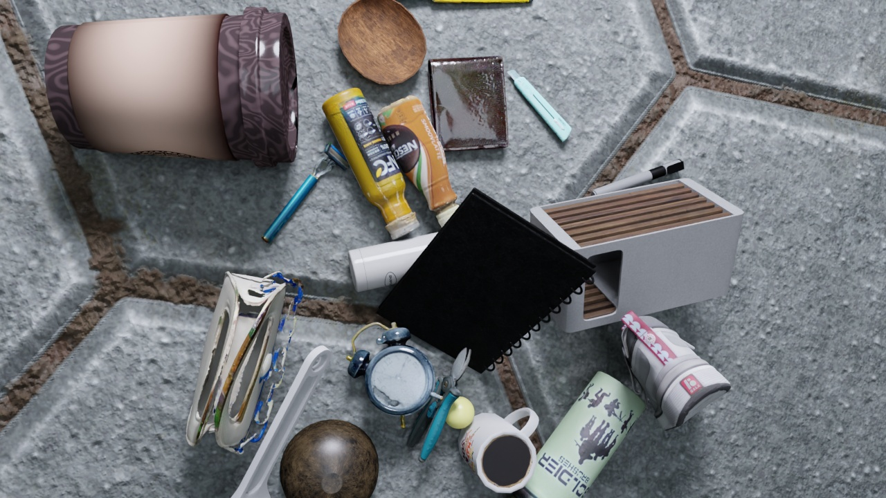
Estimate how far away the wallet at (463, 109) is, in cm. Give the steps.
Opposite edges: (466, 57), (466, 150)
True span parallel to the image plane ≈ 12.0 cm
Span in pixels = 150 − 57 = 93 px
Focal length ≈ 640 px
Depth = focal length × true span ÷ span in pixels = 640 × 12.0 ÷ 93 = 82.6 cm
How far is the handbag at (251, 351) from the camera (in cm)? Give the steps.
Opposite edges: (274, 272), (229, 450)
True span parallel to the image plane ≈ 19.7 cm
Span in pixels = √((274 − 229)² + (450 − 272)²) = 184 px
Depth = focal length × true span ÷ span in pixels = 640 × 19.7 ÷ 184 = 68.5 cm
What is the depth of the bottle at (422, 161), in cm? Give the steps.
Opposite edges: (393, 101), (450, 216)
True span parallel to the image plane ≈ 16.0 cm
Span in pixels = √((450 − 393)² + (216 − 101)²) = 128 px
Depth = focal length × true span ÷ span in pixels = 640 × 16.0 ÷ 128 = 80.0 cm
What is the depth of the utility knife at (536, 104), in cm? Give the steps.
Opposite edges: (510, 69), (567, 138)
True span parallel to the image plane ≈ 12.0 cm
Span in pixels = √((567 − 510)² + (138 − 69)²) = 89 px
Depth = focal length × true span ÷ span in pixels = 640 × 12.0 ÷ 89 = 86.3 cm
